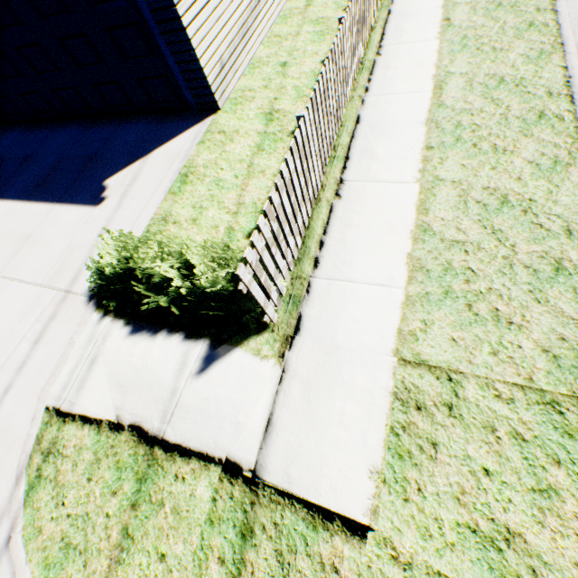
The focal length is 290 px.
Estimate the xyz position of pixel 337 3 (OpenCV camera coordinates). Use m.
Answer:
(1.33, -7.90, 7.98)

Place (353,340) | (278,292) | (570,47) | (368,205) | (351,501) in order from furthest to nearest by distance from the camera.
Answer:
(570,47)
(368,205)
(278,292)
(353,340)
(351,501)

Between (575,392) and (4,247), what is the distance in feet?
30.8

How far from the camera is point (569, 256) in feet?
10.5

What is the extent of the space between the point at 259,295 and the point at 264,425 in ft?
4.60

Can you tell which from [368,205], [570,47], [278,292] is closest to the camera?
[278,292]

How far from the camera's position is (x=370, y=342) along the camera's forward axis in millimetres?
3273

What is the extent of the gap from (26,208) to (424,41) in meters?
9.39

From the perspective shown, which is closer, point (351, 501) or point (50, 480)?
point (351, 501)

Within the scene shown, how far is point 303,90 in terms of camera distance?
6.27m

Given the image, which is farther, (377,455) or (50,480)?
(50,480)

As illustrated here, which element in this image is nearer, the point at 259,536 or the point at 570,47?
the point at 259,536

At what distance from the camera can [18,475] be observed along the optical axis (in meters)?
3.49

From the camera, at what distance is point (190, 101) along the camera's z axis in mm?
6703

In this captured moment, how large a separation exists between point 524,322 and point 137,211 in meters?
6.23

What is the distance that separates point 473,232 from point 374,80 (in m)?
4.00

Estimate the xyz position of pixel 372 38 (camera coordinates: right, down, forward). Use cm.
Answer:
(186, -559, 645)

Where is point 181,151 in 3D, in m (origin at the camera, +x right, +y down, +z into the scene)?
(-2.31, -2.97, 6.24)

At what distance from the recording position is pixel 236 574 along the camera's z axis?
257 cm

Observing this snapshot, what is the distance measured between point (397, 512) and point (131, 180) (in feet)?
23.2

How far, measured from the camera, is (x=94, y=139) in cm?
747

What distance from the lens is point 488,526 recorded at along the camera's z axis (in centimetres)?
235

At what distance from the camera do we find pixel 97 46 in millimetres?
6215
